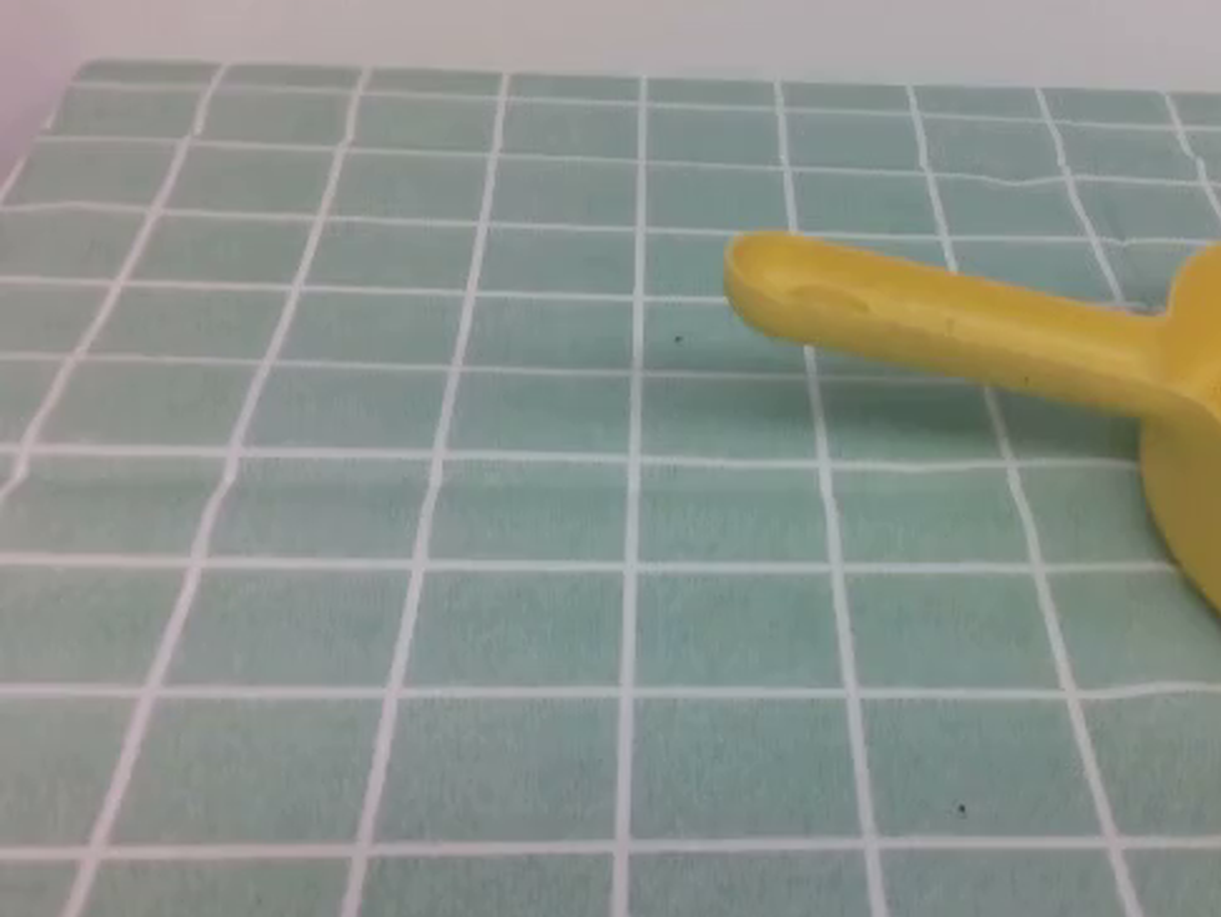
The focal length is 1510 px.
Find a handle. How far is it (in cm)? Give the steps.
Pixel: (800, 290)
Edge pixels: (728, 272), (1158, 372)
Size in the image = sqrt((1158 - 728)**2 + (372 - 272)**2) = 441 px
True size ~ 10.3 cm
Distance from the camera = focal length * true size / size in the image = 1510 * 10.3 / 441 = 35.3 cm
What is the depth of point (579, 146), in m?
0.52
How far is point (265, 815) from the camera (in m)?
0.30
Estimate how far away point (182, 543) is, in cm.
35.5
